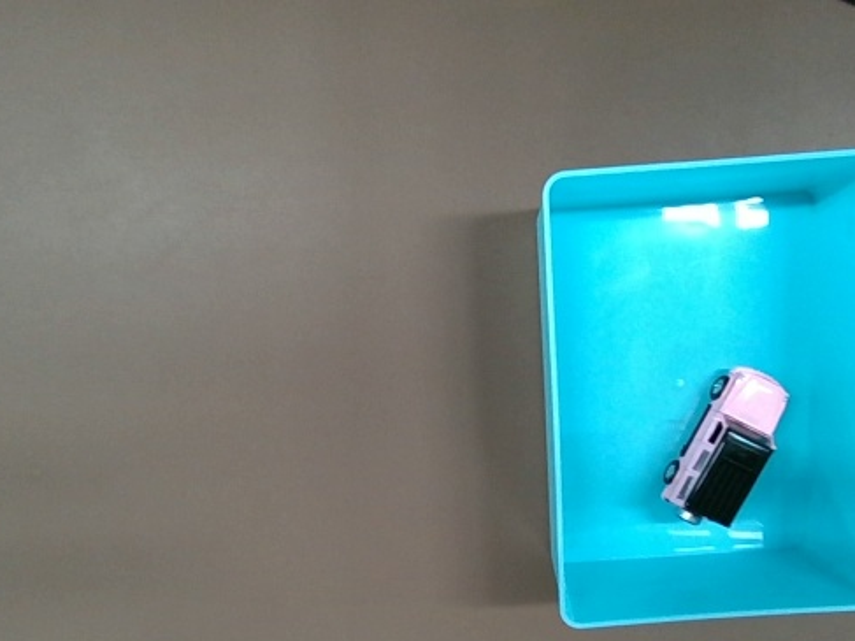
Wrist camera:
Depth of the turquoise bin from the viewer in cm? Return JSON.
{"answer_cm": 55}

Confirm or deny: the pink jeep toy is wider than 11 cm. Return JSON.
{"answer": false}

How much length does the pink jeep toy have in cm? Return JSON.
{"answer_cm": 13}

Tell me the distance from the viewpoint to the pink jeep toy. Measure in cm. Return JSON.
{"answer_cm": 52}

